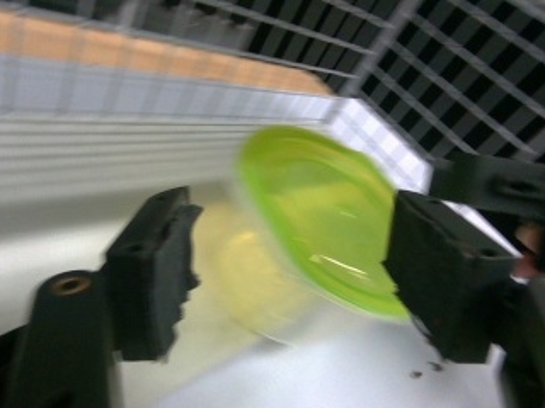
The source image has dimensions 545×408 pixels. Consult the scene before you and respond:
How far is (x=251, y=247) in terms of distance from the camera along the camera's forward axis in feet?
0.677

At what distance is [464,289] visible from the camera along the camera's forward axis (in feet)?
0.248

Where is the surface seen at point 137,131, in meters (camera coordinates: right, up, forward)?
(-0.083, 0.044, 0.224)

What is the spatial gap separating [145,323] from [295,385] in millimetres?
127

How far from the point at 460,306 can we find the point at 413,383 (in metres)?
0.171

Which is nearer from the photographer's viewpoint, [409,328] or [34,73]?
[34,73]

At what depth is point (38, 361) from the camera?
0.052 meters

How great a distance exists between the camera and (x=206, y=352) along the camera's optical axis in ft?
0.495

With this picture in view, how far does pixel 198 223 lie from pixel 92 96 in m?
0.100

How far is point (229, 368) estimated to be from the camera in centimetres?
16.7

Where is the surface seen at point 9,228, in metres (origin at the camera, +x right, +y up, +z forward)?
(-0.105, -0.010, 0.142)

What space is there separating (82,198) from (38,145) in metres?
0.038

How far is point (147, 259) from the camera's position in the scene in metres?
0.071

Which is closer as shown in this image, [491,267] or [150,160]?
[491,267]

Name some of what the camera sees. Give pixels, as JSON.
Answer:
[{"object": "lid", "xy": [314, 211]}]

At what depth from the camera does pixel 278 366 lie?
18.0 centimetres

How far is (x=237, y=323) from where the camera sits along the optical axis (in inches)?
6.61

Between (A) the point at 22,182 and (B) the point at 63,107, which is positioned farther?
(B) the point at 63,107
